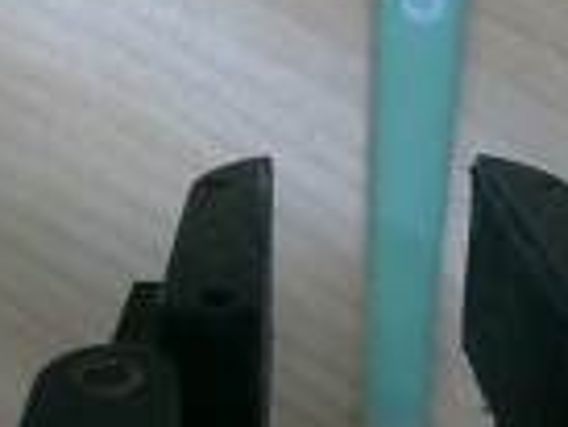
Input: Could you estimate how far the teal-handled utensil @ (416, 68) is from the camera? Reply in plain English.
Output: Estimated at 148 mm.
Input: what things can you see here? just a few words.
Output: green strip, black gripper jaws, wooden surface
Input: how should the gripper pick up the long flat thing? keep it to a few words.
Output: close the jaws on its sides
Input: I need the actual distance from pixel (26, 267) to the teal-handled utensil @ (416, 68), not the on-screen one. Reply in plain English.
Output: Roughly 72 mm in a straight line.
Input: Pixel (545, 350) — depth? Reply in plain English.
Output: Around 79 mm.
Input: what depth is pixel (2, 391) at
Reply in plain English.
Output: 148 mm or so.
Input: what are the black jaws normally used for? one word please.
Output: gripping
